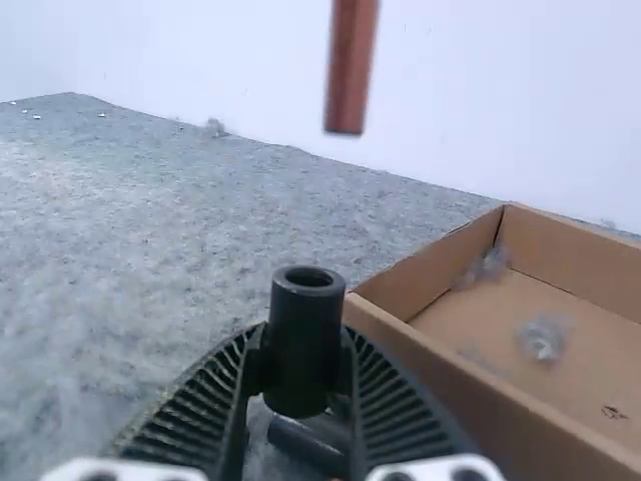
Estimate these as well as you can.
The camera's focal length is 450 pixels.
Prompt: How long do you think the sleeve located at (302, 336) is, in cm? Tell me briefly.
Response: The longest side of the sleeve located at (302, 336) is approximately 3.8 centimeters.

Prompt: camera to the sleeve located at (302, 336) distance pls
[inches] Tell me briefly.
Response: From the viewpoint of this photo, the sleeve located at (302, 336) is 4.3 inches away.

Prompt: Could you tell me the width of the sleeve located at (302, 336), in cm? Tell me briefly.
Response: A grasp on the sleeve located at (302, 336) requires a jaw opening of about 1.9 centimeters.

